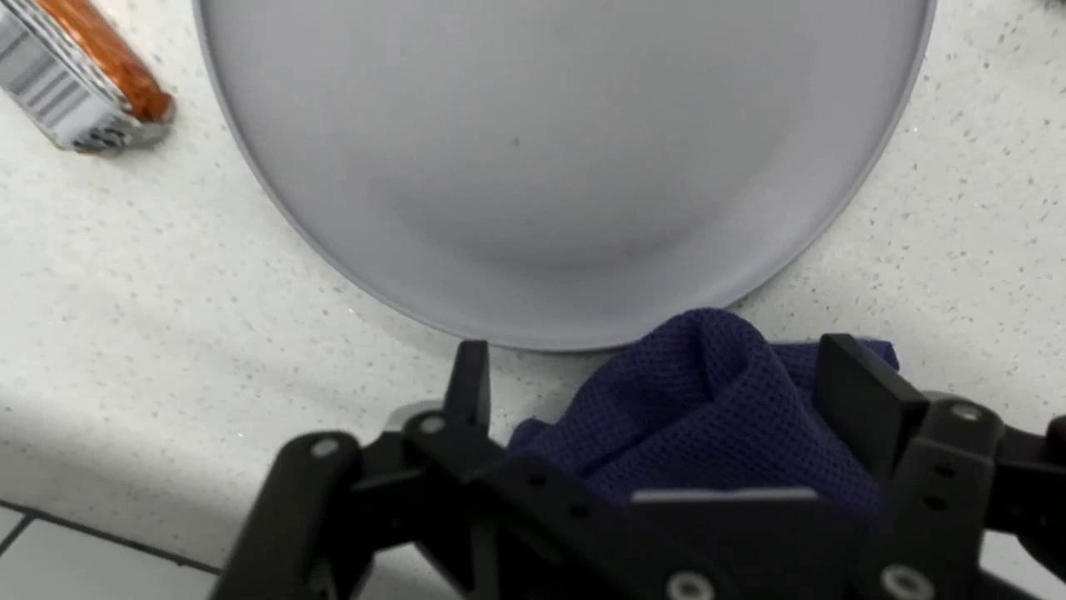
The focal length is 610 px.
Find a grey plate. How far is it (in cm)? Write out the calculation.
Position in the image: (560, 165)
Edges: (257, 175), (864, 175)
Size in pixels = 864 - 257 = 607 px
True size ≈ 24.6 cm
Distance from the camera = focal length × true size / size in pixels = 610 × 24.6 / 607 = 24.7 cm
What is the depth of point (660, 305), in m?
0.284
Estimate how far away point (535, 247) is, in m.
0.275
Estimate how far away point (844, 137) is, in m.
0.249
